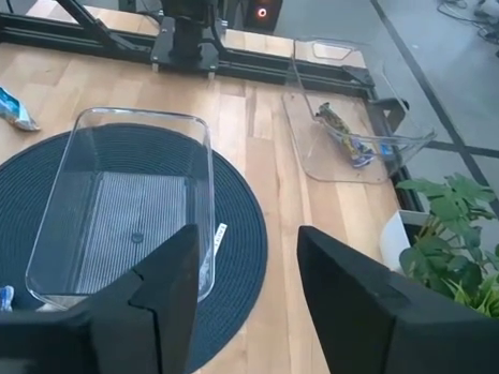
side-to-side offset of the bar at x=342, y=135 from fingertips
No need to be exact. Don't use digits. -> seventeen centimetres right
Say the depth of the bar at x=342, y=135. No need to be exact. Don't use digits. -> forty-eight centimetres
